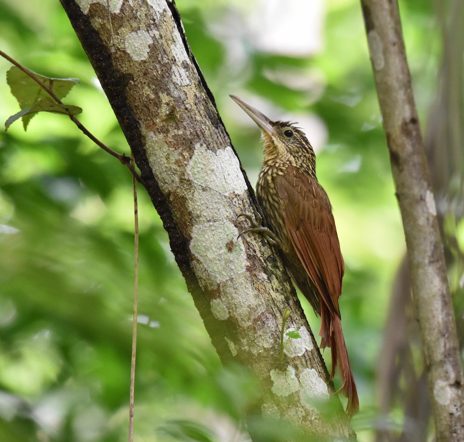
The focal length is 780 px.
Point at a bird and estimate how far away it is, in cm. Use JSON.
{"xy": [304, 232], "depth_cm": 55.6}
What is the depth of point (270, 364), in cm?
42.2
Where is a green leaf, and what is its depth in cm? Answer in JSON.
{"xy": [42, 107], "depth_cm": 43.7}
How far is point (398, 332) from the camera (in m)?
0.552
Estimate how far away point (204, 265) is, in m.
0.429
